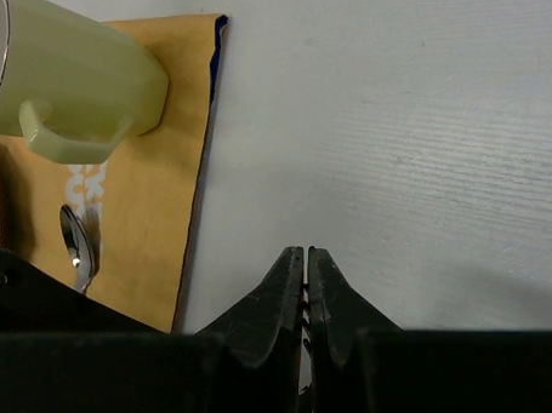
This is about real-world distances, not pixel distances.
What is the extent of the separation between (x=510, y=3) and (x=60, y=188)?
367 millimetres

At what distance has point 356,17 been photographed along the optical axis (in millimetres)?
243

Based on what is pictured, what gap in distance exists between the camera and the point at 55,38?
0.853ft

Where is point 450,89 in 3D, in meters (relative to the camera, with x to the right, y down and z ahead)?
(0.079, -0.053, 0.211)

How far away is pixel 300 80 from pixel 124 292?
0.200m

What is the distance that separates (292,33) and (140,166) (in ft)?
0.493

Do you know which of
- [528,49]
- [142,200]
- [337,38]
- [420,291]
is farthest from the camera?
[142,200]

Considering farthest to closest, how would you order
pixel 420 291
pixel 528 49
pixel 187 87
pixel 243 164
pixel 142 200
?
pixel 142 200 > pixel 187 87 > pixel 243 164 > pixel 420 291 > pixel 528 49

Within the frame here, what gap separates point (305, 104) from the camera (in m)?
0.261

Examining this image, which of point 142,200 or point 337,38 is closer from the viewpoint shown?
point 337,38

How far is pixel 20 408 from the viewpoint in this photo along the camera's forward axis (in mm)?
32

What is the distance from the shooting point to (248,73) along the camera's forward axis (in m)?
0.289

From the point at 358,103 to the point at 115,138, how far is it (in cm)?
14.2

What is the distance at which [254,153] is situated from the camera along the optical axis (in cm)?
28.3

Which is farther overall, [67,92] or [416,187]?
[67,92]

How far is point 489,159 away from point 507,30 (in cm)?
5.6

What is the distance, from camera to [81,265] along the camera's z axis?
37.8 centimetres

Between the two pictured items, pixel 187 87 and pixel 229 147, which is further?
pixel 187 87

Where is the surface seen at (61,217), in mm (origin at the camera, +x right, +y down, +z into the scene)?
(-164, 8, 375)

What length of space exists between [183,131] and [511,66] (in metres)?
0.203

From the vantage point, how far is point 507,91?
0.639ft

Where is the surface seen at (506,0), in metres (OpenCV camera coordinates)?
(0.099, -0.089, 0.196)

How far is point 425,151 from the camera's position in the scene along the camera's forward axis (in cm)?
21.7
